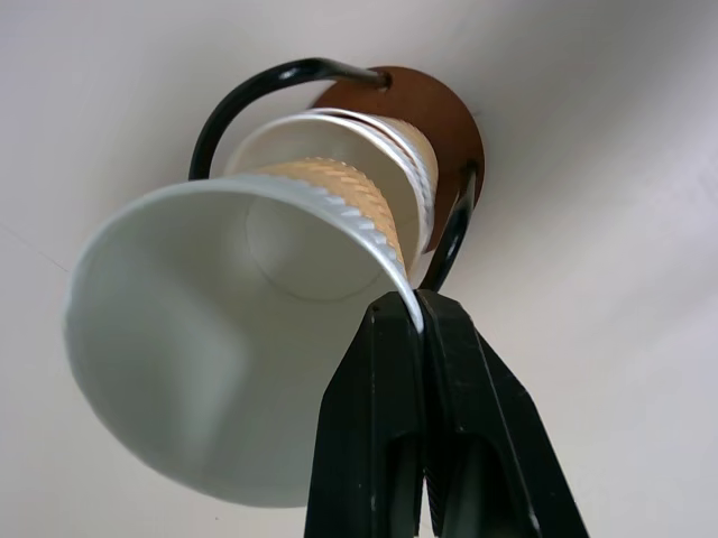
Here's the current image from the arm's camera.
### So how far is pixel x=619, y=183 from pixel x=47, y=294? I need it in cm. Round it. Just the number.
39

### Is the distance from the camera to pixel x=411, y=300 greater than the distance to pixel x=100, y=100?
No

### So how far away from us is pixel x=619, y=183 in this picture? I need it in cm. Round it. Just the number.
23

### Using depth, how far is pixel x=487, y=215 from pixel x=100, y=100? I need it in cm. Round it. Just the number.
24

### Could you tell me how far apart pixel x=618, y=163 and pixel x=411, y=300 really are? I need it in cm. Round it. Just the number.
20

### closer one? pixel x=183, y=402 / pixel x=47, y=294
pixel x=183, y=402

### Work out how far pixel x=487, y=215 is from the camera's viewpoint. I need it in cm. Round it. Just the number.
25

